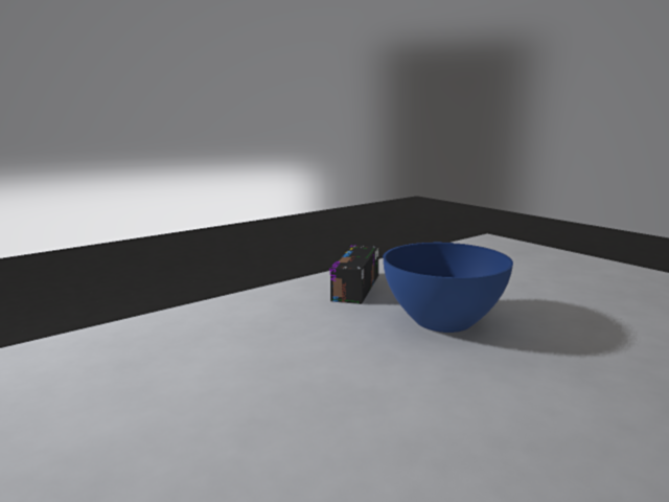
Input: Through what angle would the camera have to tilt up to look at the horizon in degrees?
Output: Approximately 15 degrees
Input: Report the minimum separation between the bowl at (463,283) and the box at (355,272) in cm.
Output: Approximately 4.4 cm
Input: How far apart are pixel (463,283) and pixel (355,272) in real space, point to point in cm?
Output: Approximately 18.1 cm
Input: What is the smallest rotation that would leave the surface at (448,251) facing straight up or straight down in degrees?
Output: Approximately 82 degrees
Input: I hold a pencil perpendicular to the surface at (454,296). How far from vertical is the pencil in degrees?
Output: Approximately 74 degrees
